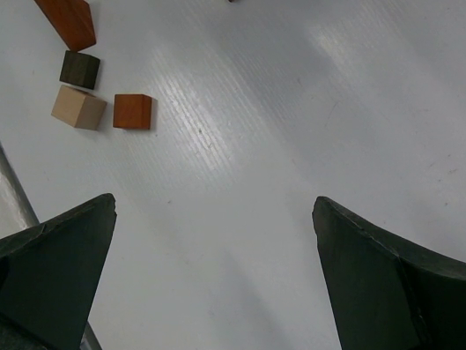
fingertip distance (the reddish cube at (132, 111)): 178 millimetres
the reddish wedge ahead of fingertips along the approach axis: 217 millimetres
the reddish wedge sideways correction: left by 142 millimetres
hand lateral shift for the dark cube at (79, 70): left by 130 millimetres
